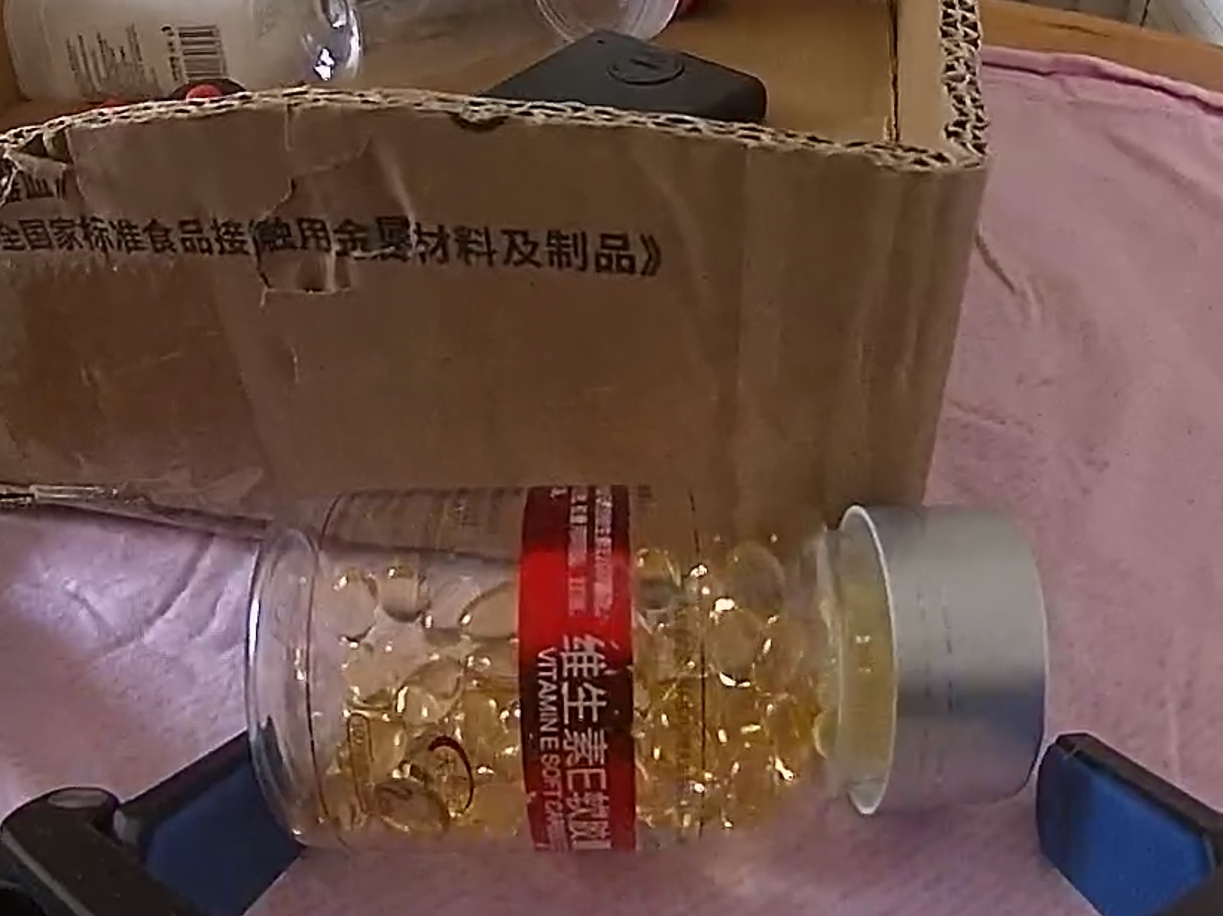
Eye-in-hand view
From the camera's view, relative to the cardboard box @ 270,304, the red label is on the right.
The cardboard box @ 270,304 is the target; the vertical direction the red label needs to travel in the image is up.
